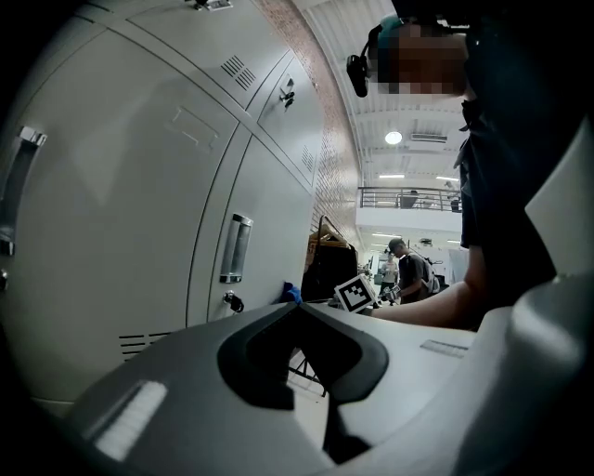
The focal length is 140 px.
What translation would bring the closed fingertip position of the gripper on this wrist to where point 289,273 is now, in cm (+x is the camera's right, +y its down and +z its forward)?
(-2.8, 4.2, 23.7)

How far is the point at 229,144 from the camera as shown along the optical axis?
17.7cm

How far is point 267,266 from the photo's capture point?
0.275m

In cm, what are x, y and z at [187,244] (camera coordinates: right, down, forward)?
(-13.1, 0.9, 14.3)

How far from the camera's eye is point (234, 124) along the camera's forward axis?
175 millimetres

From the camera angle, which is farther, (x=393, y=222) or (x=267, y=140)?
(x=393, y=222)

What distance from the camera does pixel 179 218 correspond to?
0.435 feet

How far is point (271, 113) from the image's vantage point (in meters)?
0.243

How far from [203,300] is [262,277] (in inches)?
4.66

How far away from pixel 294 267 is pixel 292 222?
0.119 m

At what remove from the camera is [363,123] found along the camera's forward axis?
353.4 cm

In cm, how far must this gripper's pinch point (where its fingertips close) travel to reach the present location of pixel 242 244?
15.0

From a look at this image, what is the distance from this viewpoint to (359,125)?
3.656 m

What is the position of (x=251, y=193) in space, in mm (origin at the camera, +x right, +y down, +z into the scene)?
(-77, -72, 227)

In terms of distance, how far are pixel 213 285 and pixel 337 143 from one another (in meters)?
2.891

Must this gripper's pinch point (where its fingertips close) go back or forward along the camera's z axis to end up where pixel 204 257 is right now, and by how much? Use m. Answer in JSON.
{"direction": "forward", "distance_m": 0.053}

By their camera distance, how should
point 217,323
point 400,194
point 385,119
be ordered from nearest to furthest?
1. point 217,323
2. point 385,119
3. point 400,194

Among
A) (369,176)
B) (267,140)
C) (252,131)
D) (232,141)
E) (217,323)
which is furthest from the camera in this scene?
(369,176)

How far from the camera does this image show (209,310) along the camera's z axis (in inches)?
6.55

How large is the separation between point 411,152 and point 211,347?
6309mm

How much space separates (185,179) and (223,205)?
2.42 inches

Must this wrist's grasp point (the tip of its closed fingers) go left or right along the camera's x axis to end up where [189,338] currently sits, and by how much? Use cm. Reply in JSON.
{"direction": "left", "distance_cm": 6.2}

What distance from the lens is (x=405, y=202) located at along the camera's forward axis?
178.13 inches

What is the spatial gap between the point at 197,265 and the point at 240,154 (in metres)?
0.176

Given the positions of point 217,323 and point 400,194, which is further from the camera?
point 400,194

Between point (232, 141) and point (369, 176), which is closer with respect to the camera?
point (232, 141)

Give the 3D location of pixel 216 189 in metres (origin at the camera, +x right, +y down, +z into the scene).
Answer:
(-0.110, -0.064, 0.171)
